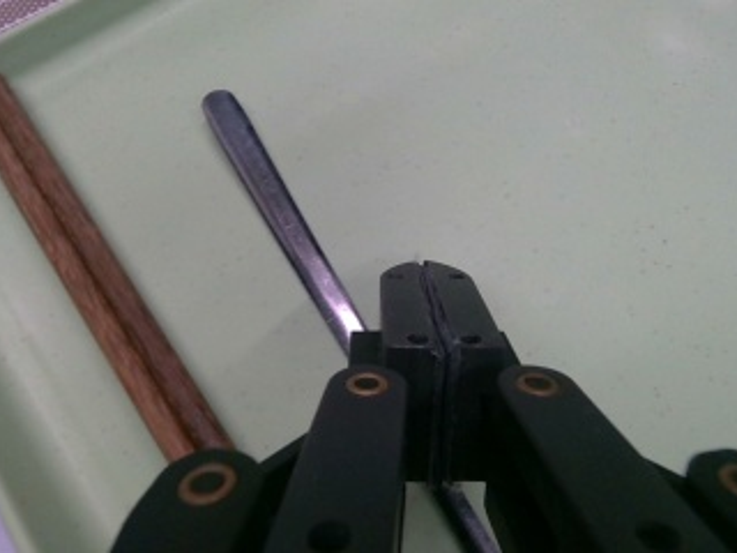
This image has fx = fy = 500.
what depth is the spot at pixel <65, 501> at 0.100 meters.
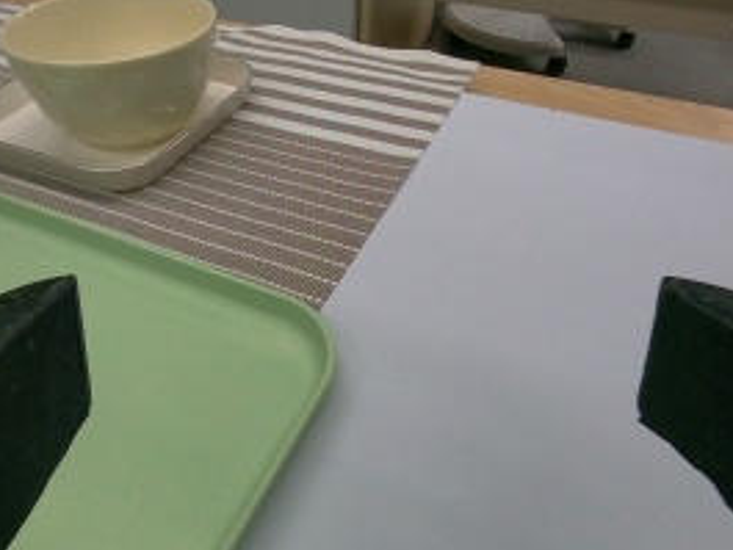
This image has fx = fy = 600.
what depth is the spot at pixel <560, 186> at 0.339 meters.
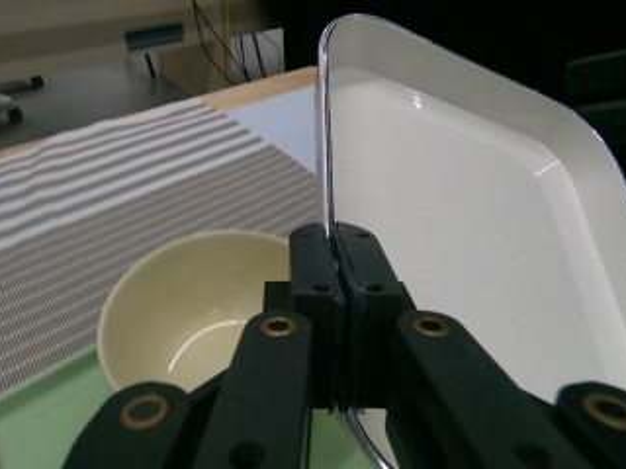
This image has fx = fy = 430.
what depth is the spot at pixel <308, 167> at 0.438 meters.
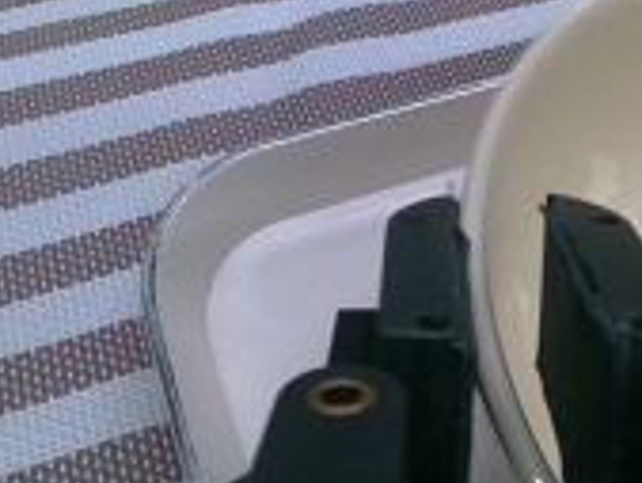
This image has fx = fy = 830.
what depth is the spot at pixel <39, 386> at 0.160 meters.
